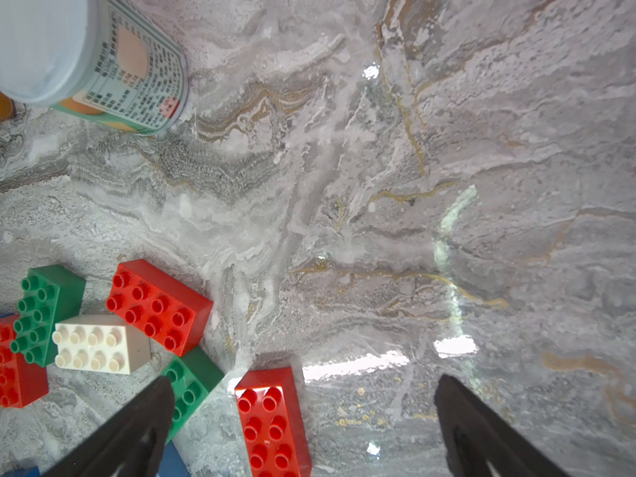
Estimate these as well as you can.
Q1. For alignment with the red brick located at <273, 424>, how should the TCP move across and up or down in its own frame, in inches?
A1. Left by 0.7 in, then down by 2.8 in.

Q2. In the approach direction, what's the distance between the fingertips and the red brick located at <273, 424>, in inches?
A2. 1.3 in.

